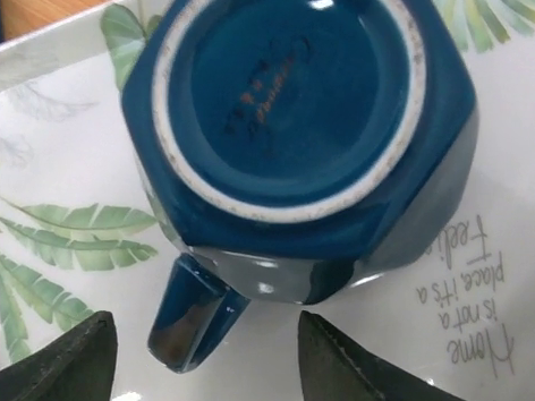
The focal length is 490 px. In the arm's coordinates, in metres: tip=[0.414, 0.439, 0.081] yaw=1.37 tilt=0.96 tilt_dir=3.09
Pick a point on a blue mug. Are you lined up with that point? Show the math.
Blue mug: pixel (300, 112)
Going straight down, the gripper lands at: (187, 321)
Offset right in the picture ≈ 0.037 m
Offset up in the picture ≈ 0.039 m
Picture right, in the arm's axes = (cos(yaw), sin(yaw)) = (cos(1.37), sin(1.37)) = (0.199, 0.980)
Picture up, in the arm's axes = (-sin(yaw), cos(yaw)) = (-0.980, 0.199)
Move = offset right · picture right + offset up · picture up = 0.037 · (0.199, 0.980) + 0.039 · (-0.980, 0.199) = (-0.031, 0.044) m
New position = tip + move = (0.414, 0.439) + (-0.031, 0.044) = (0.383, 0.483) m
Length of the move = √((-0.031)² + 0.044²) = 0.054 m
Lined up (within 0.02 m)? 0.054 ≥ 0.02, so no
